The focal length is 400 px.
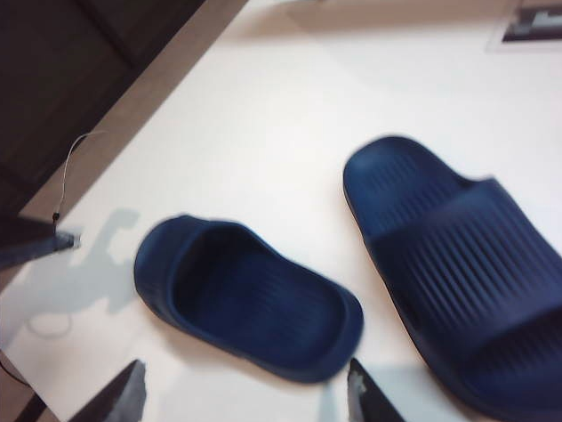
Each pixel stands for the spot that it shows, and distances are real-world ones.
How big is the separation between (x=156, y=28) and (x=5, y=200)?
1452 mm

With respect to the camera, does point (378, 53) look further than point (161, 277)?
Yes

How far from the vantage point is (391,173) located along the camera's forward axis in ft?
1.23

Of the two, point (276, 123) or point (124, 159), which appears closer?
point (276, 123)

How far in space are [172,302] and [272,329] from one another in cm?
8.8

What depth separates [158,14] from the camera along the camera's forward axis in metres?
2.76

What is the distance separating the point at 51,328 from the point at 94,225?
0.15 meters

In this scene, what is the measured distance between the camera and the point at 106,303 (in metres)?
0.47

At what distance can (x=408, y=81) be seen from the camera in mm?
477

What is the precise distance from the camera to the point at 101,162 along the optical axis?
2.20m

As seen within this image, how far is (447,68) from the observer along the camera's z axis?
462 millimetres

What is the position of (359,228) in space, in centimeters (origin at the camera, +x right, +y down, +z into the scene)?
(7.0, 1.5, 35.7)

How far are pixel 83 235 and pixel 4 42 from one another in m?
2.20

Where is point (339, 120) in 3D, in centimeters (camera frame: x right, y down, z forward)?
(7.1, -11.0, 49.0)

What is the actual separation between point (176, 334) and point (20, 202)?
8.105ft

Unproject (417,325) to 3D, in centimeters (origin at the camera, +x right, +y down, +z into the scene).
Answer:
(9.2, 7.7, 27.2)

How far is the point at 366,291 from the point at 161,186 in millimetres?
343

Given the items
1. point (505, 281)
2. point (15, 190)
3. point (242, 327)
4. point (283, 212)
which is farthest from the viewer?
point (15, 190)

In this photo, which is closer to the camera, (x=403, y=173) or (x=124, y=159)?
(x=403, y=173)

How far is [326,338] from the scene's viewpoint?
1.020 ft

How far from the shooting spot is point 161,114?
2.267 ft

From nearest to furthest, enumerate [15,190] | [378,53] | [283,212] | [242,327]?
1. [242,327]
2. [283,212]
3. [378,53]
4. [15,190]

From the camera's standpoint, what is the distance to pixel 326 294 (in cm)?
33.4
